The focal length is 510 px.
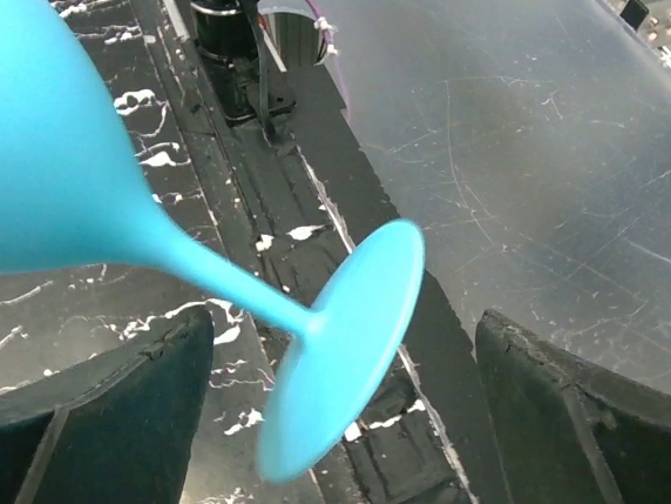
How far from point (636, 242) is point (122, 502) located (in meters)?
0.475

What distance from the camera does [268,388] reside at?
1.190 ft

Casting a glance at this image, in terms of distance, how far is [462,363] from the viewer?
14.93 inches

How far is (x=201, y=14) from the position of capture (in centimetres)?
45.1

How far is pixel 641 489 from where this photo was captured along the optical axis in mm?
63

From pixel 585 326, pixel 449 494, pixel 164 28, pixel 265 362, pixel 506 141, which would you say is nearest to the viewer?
pixel 449 494

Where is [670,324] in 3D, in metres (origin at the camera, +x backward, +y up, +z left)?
(-0.410, -0.061, -0.280)

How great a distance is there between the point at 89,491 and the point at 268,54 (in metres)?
0.495

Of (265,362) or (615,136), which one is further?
(615,136)

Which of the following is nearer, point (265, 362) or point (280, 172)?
point (265, 362)

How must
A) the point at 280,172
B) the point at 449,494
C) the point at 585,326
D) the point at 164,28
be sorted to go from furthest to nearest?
the point at 164,28
the point at 280,172
the point at 585,326
the point at 449,494

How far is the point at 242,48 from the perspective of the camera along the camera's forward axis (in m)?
0.485

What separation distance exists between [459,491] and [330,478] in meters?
0.088

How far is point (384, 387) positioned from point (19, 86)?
31.6 cm

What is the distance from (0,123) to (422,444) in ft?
1.069

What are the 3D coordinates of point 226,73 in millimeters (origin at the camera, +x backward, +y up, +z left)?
(-494, 172, 104)

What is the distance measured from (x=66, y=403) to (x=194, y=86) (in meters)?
0.468

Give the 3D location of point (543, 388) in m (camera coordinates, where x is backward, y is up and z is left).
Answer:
(-0.096, -0.026, -0.040)

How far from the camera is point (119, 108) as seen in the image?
47.8 cm

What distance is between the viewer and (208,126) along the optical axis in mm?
478

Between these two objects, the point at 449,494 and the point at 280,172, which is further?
the point at 280,172

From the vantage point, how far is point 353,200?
1.453 ft

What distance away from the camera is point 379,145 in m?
0.478
